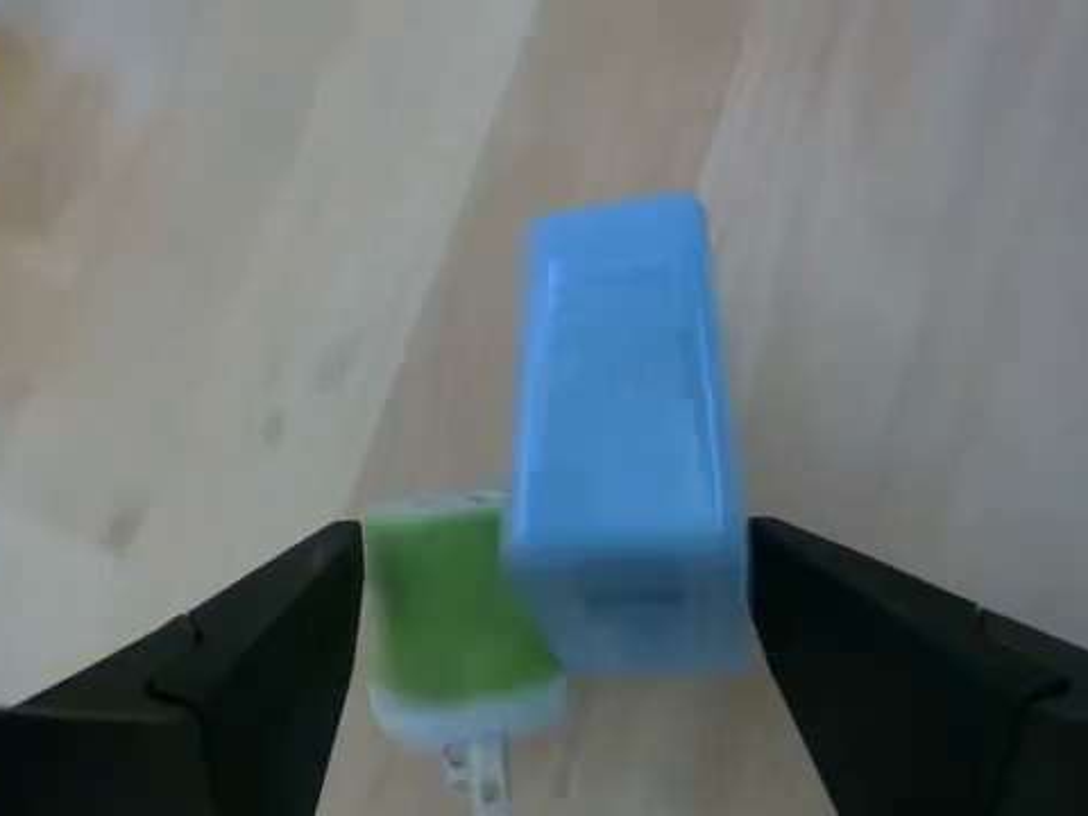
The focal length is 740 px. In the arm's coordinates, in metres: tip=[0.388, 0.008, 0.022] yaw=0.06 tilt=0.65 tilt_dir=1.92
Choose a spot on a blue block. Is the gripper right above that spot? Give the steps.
Blue block: at (624, 409)
Spot straight below the gripper: (550, 544)
Gap right in the image ~ 0.013 m
Gap up in the image ~ 0.011 m
Image right, in the arm's axes = (cos(yaw), sin(yaw)) = (cos(0.06), sin(0.06)) = (0.998, 0.060)
Image up, in the arm's axes = (-sin(yaw), cos(yaw)) = (-0.060, 0.998)
Move = gap right * image right + gap up * image up = 0.013 * (0.998, 0.060) + 0.011 * (-0.060, 0.998) = (0.012, 0.012) m
Target = tip + move = (0.388, 0.008) + (0.012, 0.012) = (0.400, 0.020) m
Distance to move = sqrt(0.012**2 + 0.012**2) = 0.017 m
Lined up (within 0.02 m)? 0.017 < 0.02, so yes
